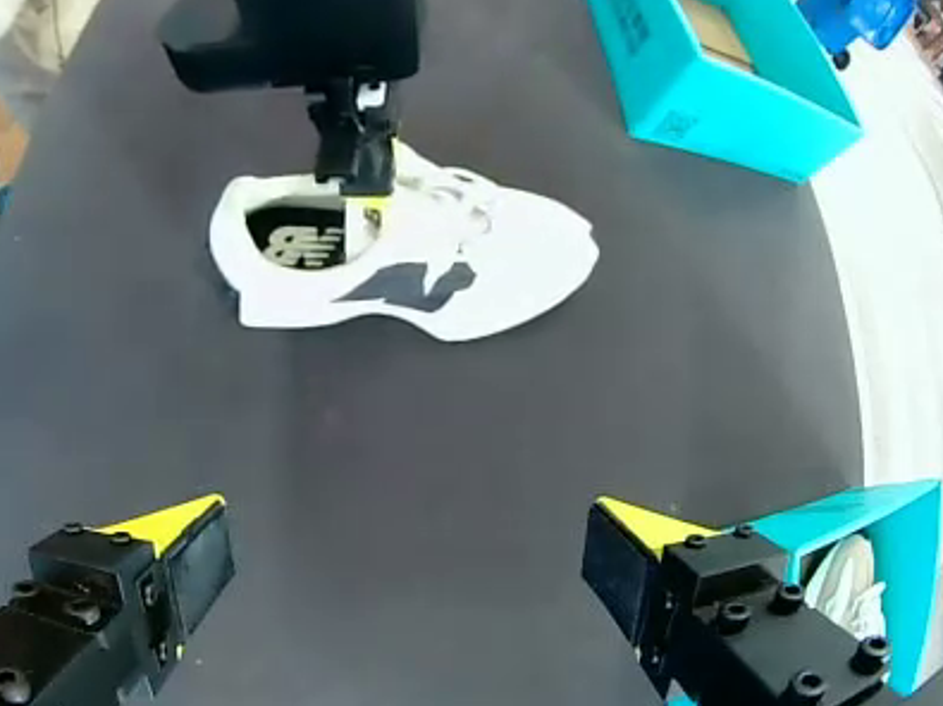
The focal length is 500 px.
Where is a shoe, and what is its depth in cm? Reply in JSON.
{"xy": [438, 251], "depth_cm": 32.2}
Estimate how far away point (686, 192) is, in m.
0.47
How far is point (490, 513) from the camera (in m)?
0.36
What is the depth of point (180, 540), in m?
0.08
